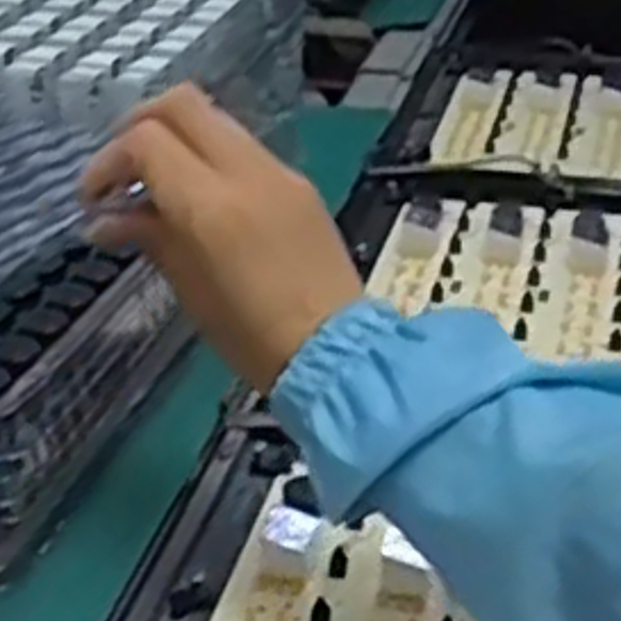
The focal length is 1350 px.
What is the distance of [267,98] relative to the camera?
977 millimetres

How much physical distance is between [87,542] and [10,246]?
6.22 inches

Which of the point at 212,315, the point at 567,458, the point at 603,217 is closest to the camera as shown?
the point at 567,458

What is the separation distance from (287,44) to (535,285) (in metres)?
0.301

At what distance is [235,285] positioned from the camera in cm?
46.9

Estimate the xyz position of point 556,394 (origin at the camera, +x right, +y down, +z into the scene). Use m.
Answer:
(0.078, 0.027, 0.427)

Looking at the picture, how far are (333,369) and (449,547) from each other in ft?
0.242

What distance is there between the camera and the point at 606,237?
0.851m

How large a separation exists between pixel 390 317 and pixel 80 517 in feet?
0.648

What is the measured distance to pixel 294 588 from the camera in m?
0.568

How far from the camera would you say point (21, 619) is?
542 mm

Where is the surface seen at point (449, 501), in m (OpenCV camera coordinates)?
(0.044, 0.060, 0.423)

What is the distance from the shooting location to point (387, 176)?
93.3 centimetres

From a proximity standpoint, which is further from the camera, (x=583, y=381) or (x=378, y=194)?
(x=378, y=194)

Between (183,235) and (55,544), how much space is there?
18.3cm

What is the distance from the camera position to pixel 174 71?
0.823m

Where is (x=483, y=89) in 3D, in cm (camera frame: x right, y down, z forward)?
(13.5, -17.1, 108.0)

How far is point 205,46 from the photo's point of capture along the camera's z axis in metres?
0.888

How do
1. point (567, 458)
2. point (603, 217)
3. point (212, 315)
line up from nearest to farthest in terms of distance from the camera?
point (567, 458), point (212, 315), point (603, 217)

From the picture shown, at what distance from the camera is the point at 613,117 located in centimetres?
102.9

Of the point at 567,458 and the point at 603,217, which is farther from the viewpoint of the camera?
the point at 603,217

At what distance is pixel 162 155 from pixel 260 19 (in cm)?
51.7
